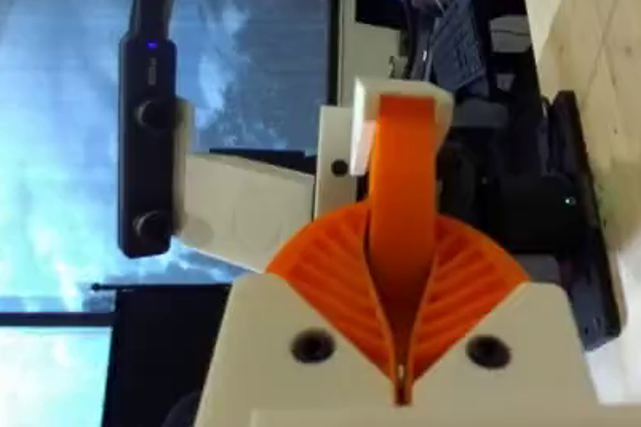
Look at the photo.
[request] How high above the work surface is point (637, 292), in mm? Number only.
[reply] 0
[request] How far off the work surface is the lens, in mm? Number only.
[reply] 183
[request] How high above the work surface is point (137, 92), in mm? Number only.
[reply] 291
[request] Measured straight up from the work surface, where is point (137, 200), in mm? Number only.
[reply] 295
